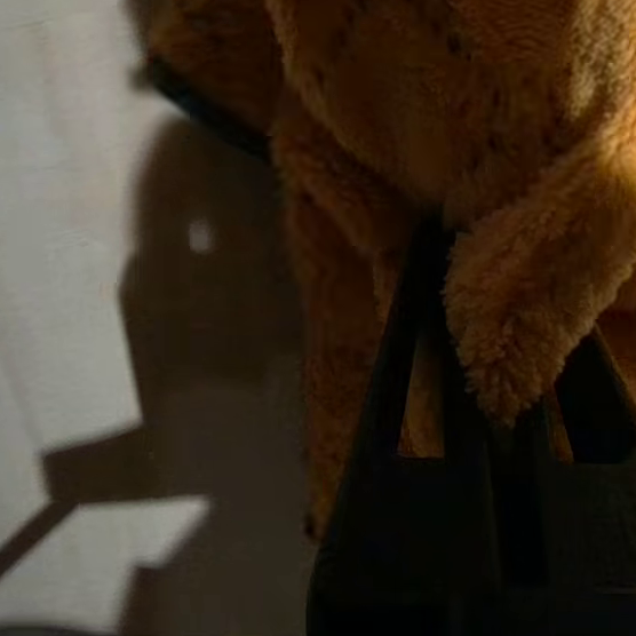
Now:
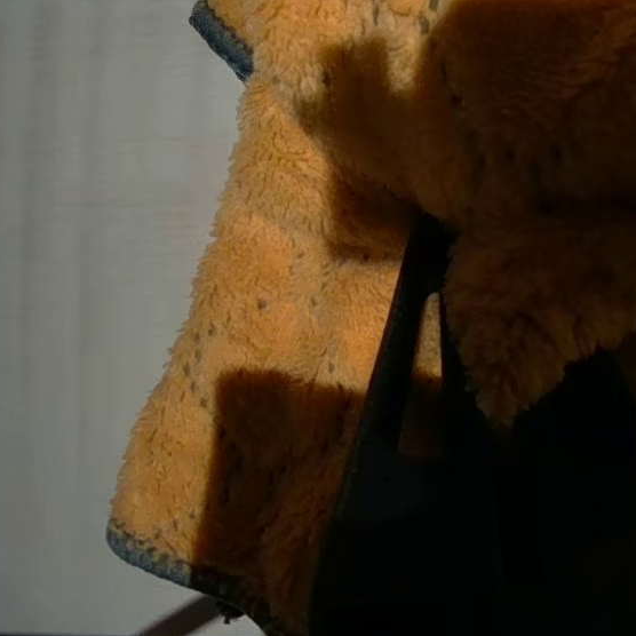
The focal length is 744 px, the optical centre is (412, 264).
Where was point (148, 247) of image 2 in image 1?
[45, 267]
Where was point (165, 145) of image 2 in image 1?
[36, 173]
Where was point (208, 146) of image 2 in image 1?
[80, 166]
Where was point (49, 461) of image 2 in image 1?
[0, 479]
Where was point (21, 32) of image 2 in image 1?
out of view
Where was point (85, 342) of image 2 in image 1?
[6, 366]
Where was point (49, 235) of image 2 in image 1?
out of view
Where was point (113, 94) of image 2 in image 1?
out of view
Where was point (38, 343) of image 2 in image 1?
out of view
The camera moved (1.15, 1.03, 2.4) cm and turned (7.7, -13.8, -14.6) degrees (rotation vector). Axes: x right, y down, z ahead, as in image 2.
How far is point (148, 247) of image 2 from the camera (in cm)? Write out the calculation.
Match in image 1: (45, 267)
Lens distortion: small
Without the rotation = (45, 267) rotated by (-7.7, 13.8, 14.6) degrees = (243, 299)
Disparity in x = 243 - 148 = 95 px
Pixels from centre = 243 - 412 = -169 px
Depth = (focal length * move right - pixels from centre * move ahead) / disparity = (744 * 1.15 - (-169) * 2.4) / 95 = (855.6 - (-405.6)) / 95 = 1261.2 / 95 = 13.3 cm
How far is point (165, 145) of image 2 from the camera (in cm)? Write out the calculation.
Match in image 1: (36, 173)
Lens distortion: small
Without the rotation = (36, 173) rotated by (-7.7, 13.8, 14.6) degrees = (261, 214)
Disparity in x = 261 - 165 = 96 px
Pixels from centre = 261 - 412 = -151 px
Depth = (focal length * move right - pixels from centre * move ahead) / disparity = (744 * 1.15 - (-151) * 2.4) / 96 = (855.6 - (-362.4)) / 96 = 1218 / 96 = 12.7 cm
